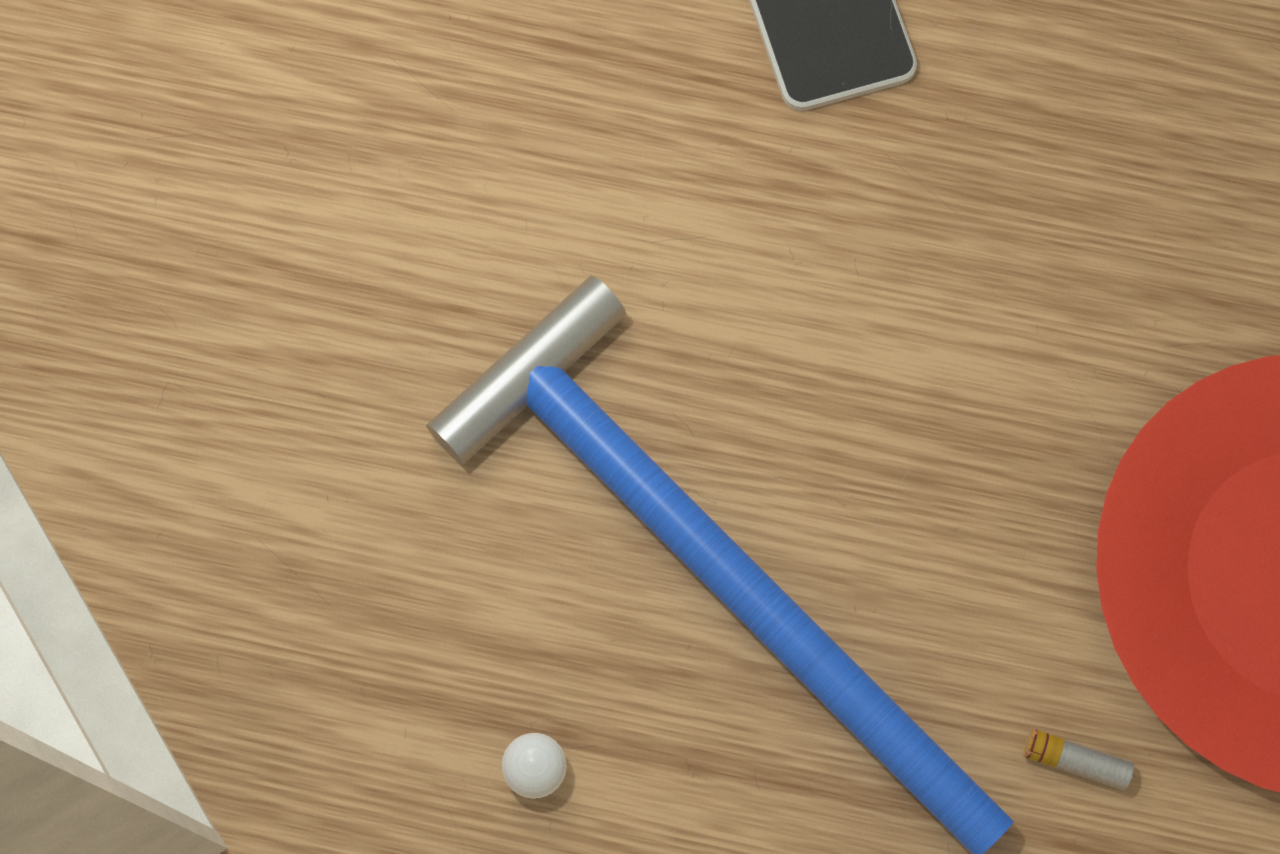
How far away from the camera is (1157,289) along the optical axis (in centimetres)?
111.6

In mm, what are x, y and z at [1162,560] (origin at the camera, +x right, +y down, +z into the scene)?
(253, 65, 1070)

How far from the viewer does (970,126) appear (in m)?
1.137

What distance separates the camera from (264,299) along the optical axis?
1.106 m

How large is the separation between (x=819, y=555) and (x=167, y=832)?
343 millimetres

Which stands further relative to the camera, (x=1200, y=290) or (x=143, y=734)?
(x=1200, y=290)

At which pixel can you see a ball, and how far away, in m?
(534, 765), 1.018 m

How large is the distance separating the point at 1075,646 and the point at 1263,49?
0.334 metres

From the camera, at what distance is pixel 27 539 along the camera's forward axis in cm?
106.2

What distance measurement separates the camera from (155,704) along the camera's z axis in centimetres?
105.2

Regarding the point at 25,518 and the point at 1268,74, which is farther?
the point at 1268,74

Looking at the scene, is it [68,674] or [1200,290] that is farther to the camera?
[1200,290]

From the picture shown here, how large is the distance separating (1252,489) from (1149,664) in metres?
0.106

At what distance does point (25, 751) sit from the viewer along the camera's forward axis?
67.0cm

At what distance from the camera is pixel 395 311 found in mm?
1105

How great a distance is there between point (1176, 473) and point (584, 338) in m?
0.296

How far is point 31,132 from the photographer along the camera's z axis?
3.696ft

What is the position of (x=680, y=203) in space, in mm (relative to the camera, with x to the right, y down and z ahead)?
(21, -114, 1123)
